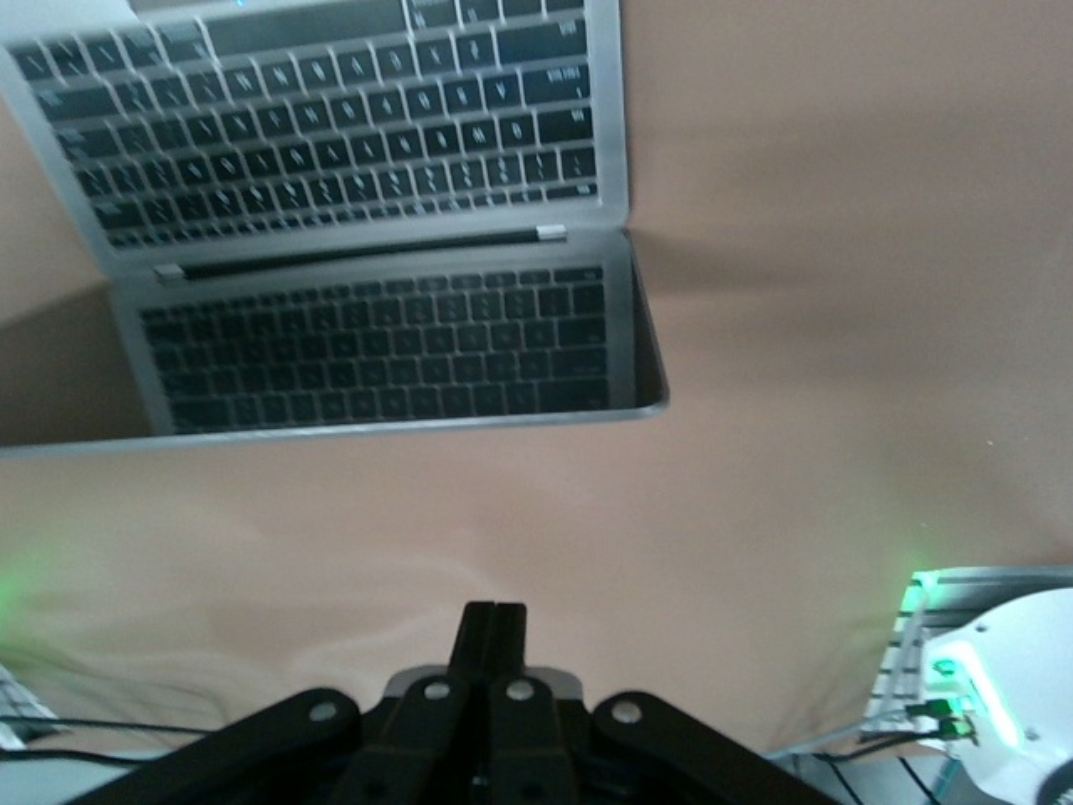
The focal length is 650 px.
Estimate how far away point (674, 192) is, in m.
0.339
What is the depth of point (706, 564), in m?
0.494
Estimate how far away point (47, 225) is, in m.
0.361
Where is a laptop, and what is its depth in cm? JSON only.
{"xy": [347, 210], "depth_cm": 34.5}
